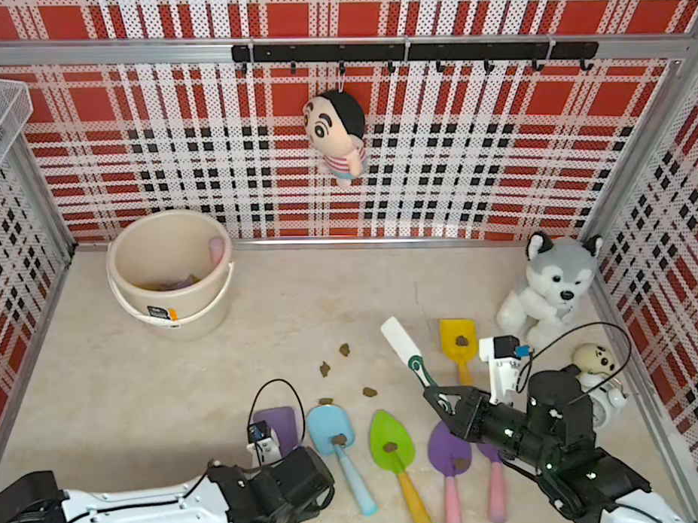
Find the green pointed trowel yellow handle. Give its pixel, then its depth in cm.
(391, 439), 93.8 cm
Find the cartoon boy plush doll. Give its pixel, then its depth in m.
(334, 122), 0.920 m
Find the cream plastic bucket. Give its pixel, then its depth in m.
(157, 259), 1.004 m
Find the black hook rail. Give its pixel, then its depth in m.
(340, 51), 0.902 m
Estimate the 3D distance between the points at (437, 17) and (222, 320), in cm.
65.6
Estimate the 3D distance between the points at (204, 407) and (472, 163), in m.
0.72
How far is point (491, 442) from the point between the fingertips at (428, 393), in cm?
12.2
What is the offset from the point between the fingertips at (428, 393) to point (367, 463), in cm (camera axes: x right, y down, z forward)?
-7.4, 13.7, 12.0
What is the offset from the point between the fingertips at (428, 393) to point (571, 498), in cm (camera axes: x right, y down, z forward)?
10.7, 7.5, -21.0
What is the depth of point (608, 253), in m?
1.21
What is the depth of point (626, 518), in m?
0.54
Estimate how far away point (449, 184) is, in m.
1.18
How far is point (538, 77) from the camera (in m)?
0.98
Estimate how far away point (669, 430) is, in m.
0.99
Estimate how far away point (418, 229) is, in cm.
128.1
